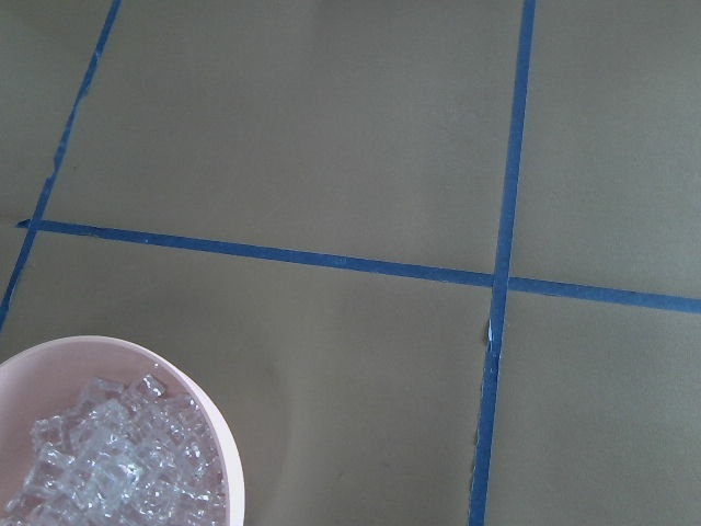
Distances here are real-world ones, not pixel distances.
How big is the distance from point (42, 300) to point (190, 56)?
10.11 inches

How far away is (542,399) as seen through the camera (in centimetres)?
34.4

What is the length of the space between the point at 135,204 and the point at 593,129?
1.254 ft

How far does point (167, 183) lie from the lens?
0.441 m

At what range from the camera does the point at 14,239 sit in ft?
1.478

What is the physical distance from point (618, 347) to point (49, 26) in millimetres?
604

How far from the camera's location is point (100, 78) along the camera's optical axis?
1.602 ft

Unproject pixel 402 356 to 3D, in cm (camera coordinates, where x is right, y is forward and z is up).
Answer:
(3.7, 36.7, -6.9)

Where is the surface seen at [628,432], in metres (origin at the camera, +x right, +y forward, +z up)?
(0.181, 0.330, -0.112)

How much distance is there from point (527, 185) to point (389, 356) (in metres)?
0.168

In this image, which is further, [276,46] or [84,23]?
[84,23]

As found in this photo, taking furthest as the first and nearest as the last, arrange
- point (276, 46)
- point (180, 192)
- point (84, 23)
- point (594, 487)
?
point (84, 23)
point (276, 46)
point (180, 192)
point (594, 487)

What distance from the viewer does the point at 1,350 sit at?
0.421 m

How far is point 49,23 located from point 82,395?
15.74 inches

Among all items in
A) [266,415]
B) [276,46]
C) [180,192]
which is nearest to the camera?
[266,415]

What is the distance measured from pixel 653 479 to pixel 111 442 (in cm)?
35.1

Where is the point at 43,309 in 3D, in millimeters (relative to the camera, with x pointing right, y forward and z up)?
(-260, 426, -41)

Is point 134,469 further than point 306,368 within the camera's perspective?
No

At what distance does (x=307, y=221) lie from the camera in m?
0.410

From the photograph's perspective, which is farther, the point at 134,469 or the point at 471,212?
the point at 471,212

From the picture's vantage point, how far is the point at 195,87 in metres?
0.467

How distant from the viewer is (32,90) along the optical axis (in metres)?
0.498

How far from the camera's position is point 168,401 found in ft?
1.133
